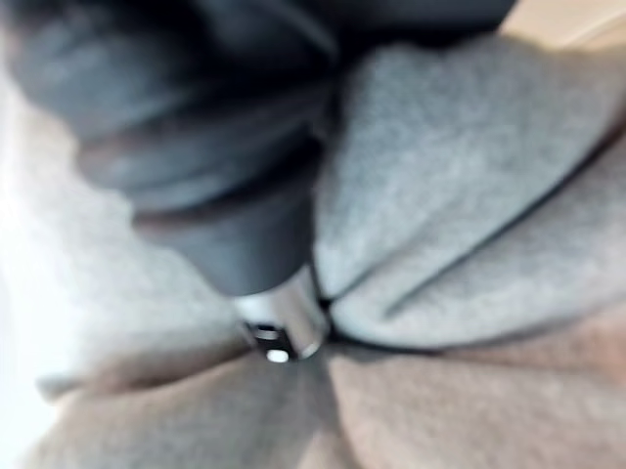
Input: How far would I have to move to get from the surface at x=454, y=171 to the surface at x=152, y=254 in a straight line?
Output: 7.6 cm
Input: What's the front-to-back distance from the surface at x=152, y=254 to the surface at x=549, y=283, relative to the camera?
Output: 2.2 cm
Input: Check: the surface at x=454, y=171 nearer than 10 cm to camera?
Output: Yes
